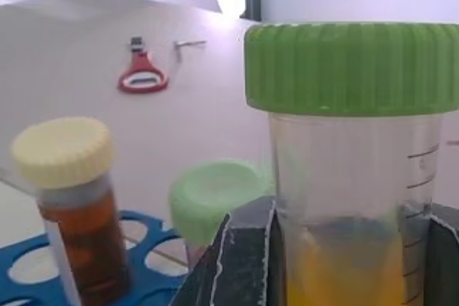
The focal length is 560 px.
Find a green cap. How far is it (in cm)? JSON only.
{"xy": [330, 68], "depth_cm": 7.2}
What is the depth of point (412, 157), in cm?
7.9
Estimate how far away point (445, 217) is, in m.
0.087
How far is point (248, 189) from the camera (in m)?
0.185
